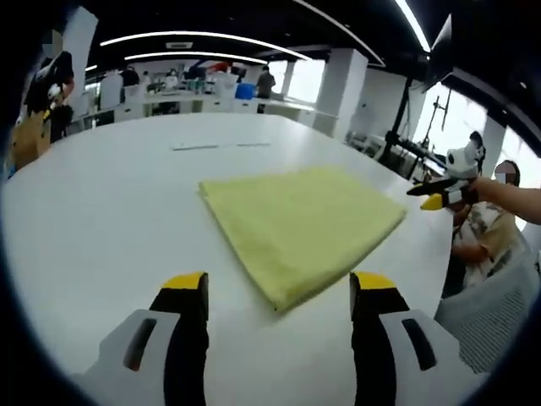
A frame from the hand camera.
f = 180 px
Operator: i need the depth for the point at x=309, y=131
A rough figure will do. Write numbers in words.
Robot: eighty-six centimetres
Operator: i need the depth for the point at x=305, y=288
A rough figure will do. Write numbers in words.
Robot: sixteen centimetres
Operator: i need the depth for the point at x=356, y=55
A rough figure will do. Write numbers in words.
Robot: two hundred ninety-five centimetres
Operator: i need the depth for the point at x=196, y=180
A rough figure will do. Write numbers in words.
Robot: twenty-nine centimetres
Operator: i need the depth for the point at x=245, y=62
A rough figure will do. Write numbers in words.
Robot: five hundred twenty-three centimetres
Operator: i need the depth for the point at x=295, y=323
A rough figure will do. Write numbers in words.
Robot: thirteen centimetres
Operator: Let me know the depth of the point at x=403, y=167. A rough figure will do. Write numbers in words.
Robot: one hundred seventy-nine centimetres
